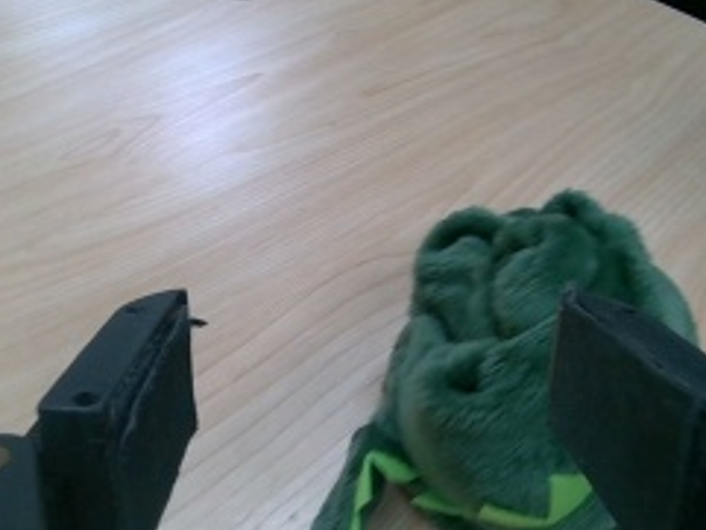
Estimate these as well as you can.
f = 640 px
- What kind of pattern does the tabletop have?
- It has a pale wood-grain pattern with fine streaks.
- How far apart, point to point, are the cloth near (519, 396) and pixel (174, 165)? No need to be exact.
- Just about 217 millimetres.
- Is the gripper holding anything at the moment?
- The jaws are open and nothing appears to be gripped between them, though the right jaw overlaps the fuzzy item in view.
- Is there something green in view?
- Yes, there is.
